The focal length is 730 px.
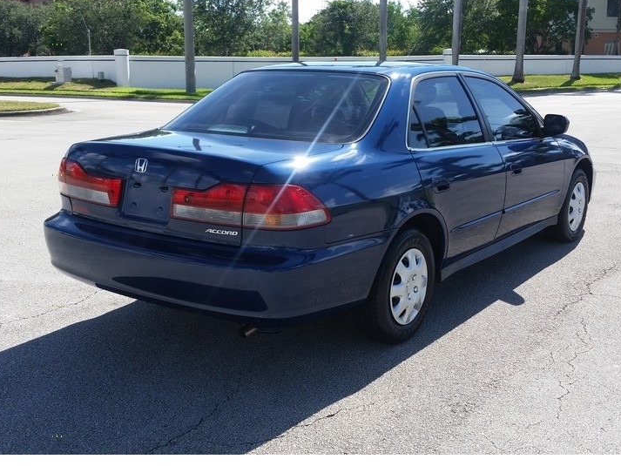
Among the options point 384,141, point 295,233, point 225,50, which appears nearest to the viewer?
point 295,233

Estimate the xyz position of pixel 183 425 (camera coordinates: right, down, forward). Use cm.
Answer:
(-58, 87, 337)

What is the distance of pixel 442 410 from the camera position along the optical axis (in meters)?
3.53

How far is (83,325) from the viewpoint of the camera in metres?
4.55

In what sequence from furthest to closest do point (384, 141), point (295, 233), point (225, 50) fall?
point (225, 50), point (384, 141), point (295, 233)

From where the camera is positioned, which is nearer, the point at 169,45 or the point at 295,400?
the point at 295,400

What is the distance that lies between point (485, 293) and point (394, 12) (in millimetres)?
75017

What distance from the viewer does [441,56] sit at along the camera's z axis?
128ft

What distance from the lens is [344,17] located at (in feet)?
181

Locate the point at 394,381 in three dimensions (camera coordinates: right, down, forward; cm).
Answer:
(44, 77, 383)

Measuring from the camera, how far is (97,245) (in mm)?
3888

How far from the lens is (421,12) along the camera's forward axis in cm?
5381

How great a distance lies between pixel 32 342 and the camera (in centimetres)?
428

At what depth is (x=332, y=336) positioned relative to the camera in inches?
172

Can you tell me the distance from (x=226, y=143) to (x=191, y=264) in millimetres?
777

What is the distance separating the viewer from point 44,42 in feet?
192

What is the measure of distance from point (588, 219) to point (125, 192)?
524cm

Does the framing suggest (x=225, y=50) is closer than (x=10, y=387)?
No

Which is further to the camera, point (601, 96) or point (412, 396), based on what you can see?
point (601, 96)

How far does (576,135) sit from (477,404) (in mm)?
12895

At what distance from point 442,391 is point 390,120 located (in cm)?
154

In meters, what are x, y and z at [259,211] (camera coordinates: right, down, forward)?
(-0.24, -0.10, 3.46)

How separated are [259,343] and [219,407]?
2.56 ft
